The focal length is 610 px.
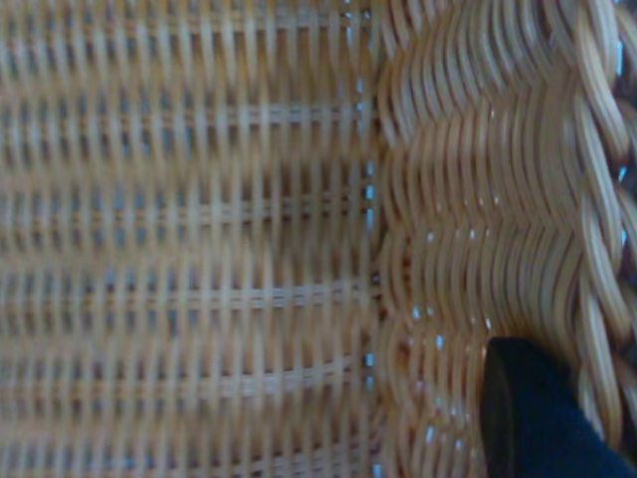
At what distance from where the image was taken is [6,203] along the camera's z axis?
19.2cm
